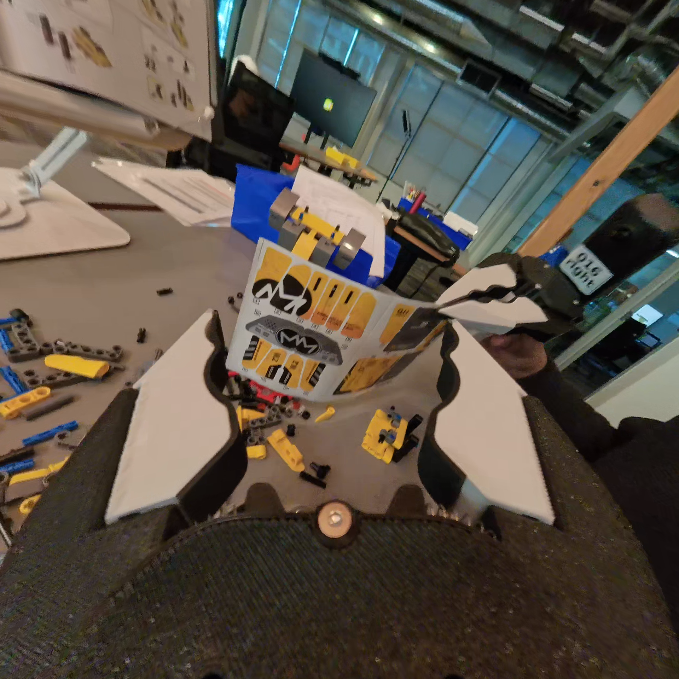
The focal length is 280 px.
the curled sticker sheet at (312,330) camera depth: 0.202 m
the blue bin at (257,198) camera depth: 0.484 m
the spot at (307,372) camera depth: 0.223 m
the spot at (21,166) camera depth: 0.363 m
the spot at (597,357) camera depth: 4.142 m
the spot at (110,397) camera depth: 0.206 m
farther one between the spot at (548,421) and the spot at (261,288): the spot at (261,288)
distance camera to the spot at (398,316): 0.207 m
